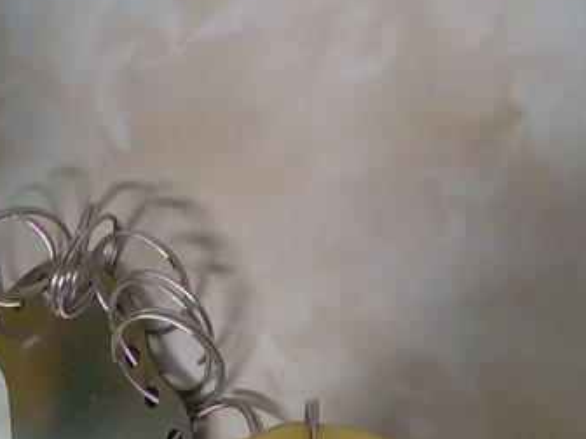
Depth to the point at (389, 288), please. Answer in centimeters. 11.5 cm
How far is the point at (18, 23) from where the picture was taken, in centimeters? 18.2 cm
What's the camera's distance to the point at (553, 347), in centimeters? 9.9 cm
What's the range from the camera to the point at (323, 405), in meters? 0.119 m
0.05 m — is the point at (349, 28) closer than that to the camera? nope
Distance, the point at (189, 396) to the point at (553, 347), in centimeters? 7.0 cm
